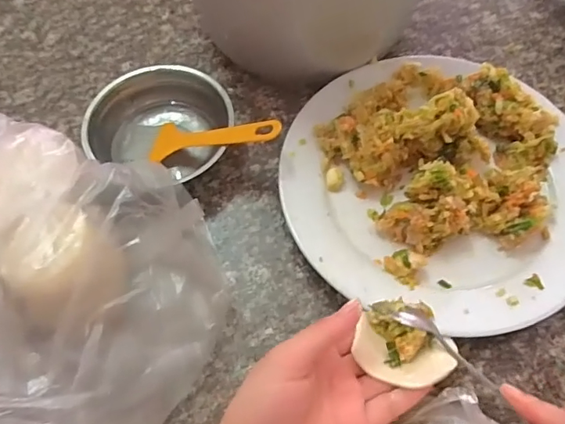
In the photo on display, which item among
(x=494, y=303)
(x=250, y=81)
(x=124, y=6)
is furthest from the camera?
(x=124, y=6)

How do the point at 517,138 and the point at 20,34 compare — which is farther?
the point at 20,34

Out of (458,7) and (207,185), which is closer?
(207,185)

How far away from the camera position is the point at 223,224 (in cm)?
40.6

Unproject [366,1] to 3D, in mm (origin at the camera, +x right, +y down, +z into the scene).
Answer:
(66, -164, 390)

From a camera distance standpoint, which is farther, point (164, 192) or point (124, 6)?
point (124, 6)

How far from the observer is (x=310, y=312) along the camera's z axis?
0.372m

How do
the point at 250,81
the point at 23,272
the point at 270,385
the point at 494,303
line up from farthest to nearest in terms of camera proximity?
the point at 250,81
the point at 494,303
the point at 23,272
the point at 270,385

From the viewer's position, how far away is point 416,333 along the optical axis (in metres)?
0.317

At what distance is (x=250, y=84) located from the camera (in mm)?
476

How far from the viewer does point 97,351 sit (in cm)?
30.7

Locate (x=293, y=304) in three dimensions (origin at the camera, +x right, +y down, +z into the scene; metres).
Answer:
(0.009, 0.070, 0.376)

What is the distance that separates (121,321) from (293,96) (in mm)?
255

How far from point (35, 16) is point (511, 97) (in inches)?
18.44

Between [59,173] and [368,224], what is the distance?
0.749ft

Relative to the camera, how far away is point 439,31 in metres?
0.500

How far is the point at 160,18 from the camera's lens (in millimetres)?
514

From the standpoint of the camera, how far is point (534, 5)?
515 millimetres

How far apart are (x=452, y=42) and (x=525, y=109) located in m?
0.124

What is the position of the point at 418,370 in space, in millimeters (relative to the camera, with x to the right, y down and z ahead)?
(84, 98, 311)

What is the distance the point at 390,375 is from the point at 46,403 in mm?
198

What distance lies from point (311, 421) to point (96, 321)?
145 mm

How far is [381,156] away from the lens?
38.3 cm
